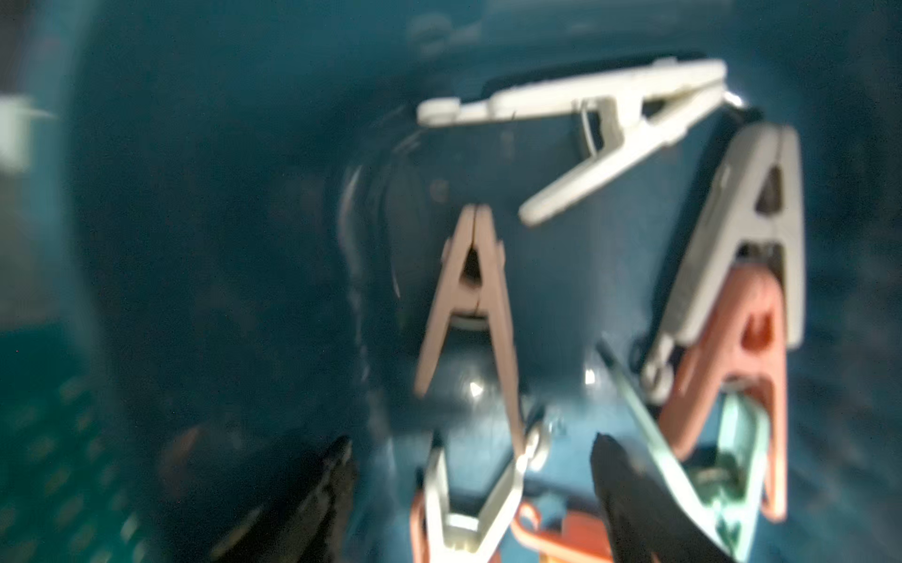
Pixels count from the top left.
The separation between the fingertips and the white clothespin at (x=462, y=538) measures 5 centimetres.
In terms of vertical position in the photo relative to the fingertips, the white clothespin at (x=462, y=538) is further down.
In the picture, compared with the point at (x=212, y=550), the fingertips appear higher.
